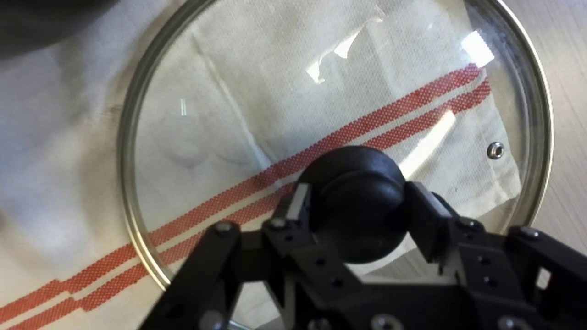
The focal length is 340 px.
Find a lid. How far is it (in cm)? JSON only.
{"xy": [276, 81], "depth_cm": 18.3}
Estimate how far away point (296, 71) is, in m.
0.182
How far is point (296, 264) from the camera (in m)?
0.097
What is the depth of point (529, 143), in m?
0.202
